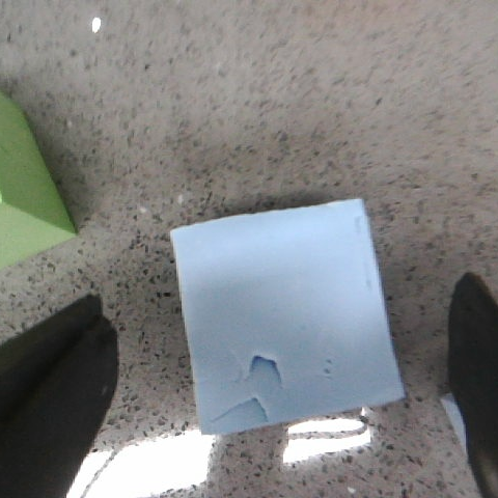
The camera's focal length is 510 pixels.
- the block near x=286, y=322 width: 5.8 centimeters
